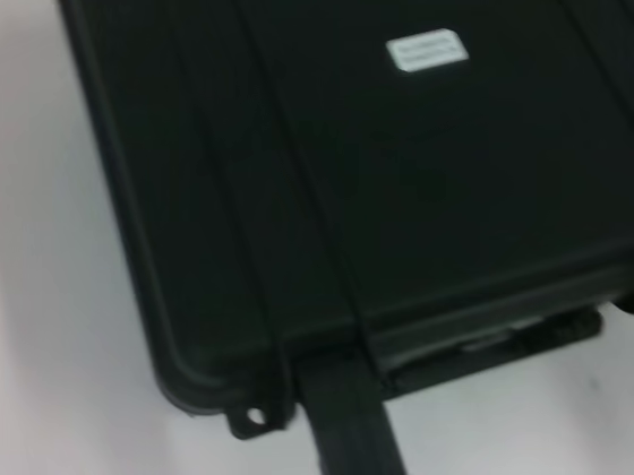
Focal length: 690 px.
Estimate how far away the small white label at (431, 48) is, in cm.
28.6
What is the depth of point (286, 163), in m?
0.250
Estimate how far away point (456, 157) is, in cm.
25.8
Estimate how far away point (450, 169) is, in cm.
25.5
